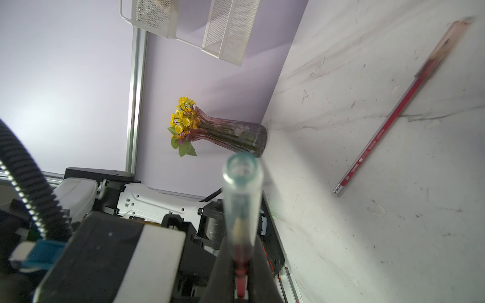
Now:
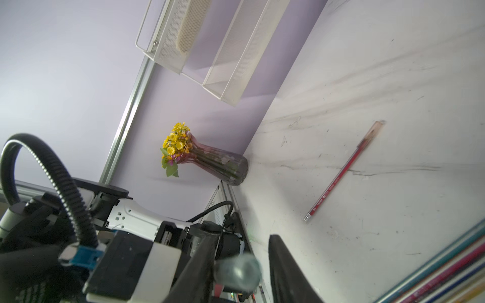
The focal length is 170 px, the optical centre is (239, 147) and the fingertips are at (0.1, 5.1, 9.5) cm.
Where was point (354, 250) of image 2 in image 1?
[412, 234]
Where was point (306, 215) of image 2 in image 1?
[336, 186]
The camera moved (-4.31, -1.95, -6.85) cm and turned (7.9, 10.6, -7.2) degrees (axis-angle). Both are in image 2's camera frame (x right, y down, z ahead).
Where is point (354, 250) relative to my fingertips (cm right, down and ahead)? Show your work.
Same point in image 1: (412, 234)
Lens distortion: small, but non-square pixels can throw off triangulation
Estimated depth ≈ 23.8 cm
Right of the camera ≈ 16.1 cm
Down from the camera ≈ 13.4 cm
From the fingertips = (right, down, depth) − fingertips = (16.1, 13.4, 23.8) − (0.1, 5.1, 9.5) = (16.0, 8.3, 14.3) cm
Would closing now pinch that exact spot? no
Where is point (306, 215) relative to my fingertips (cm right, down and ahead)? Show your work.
Same point in image 1: (336, 186)
Lens distortion: small
With the camera's turn undone = (336, 186) rotated by (-7.9, -10.6, 7.2) degrees = (295, 217)
Disparity in x = 295 − 306 = -11 px
Pixels from centre = 295 − 239 = 56 px
Depth = (focal length × move right − pixels from centre × move ahead) ÷ disparity = (170 × (-4.31) − 56 × (-6.85)) ÷ (-11) = (-732.7 − (-383.6)) ÷ (-11) = -349.1 ÷ (-11) = 31.7 cm
Right of the camera ≈ 12.4 cm
Down from the camera ≈ 11.8 cm
From the fingertips = (right, down, depth) − fingertips = (12.4, 11.8, 31.7) − (0.1, 5.1, 9.5) = (12.3, 6.7, 22.2) cm
Would closing now pinch that exact spot? no
